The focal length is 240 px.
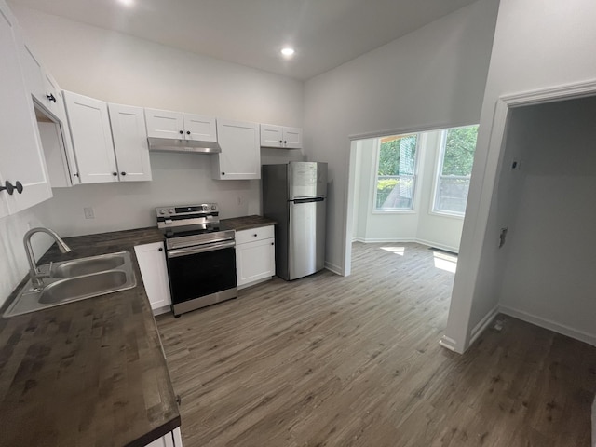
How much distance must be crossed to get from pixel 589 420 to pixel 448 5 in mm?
3294

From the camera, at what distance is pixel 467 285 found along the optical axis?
2.09 m

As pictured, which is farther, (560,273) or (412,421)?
(560,273)

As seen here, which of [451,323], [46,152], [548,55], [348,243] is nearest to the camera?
[548,55]

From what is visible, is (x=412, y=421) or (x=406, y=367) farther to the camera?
(x=406, y=367)

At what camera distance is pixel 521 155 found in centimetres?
227

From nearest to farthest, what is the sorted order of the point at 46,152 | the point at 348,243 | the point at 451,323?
the point at 46,152 → the point at 451,323 → the point at 348,243

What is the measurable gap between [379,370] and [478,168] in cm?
182

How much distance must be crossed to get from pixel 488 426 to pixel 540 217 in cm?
215

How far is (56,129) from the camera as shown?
1874mm

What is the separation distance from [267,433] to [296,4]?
324cm

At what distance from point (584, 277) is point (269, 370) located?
3121 millimetres

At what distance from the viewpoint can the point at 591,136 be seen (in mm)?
2223

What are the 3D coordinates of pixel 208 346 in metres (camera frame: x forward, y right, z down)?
(2.27, -0.84, 1.16)

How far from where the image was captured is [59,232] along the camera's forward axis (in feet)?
8.02

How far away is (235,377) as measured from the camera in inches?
76.4

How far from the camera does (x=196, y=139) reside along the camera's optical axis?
111 inches

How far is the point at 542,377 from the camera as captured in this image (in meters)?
1.94

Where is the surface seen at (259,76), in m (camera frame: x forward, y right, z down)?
(3.47, -0.55, -2.10)

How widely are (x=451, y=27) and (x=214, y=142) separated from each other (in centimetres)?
266

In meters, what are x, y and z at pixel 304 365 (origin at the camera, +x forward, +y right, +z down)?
(2.06, 0.06, 1.21)

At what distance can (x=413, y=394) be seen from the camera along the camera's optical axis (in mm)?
1803

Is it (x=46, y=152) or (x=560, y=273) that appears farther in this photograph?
(x=560, y=273)
